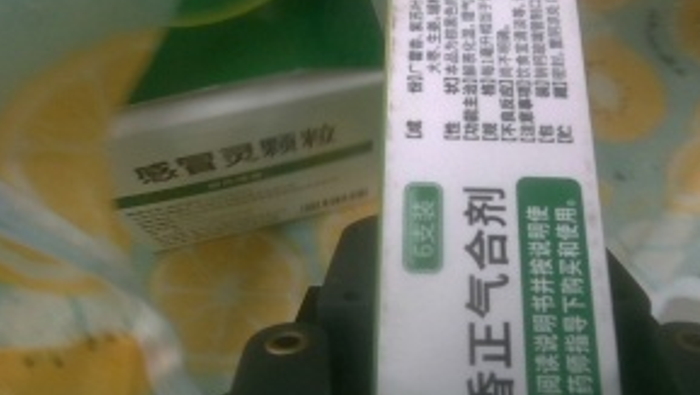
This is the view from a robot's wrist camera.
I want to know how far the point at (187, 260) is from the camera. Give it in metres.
That's 0.166 metres.
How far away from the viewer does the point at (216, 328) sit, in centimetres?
I'd say 15.9 centimetres.
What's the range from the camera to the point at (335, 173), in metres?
Its depth is about 0.150 metres.
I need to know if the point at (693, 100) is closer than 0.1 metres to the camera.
No.
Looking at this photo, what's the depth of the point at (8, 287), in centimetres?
16.1 centimetres from the camera.
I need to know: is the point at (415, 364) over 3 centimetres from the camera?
Yes.
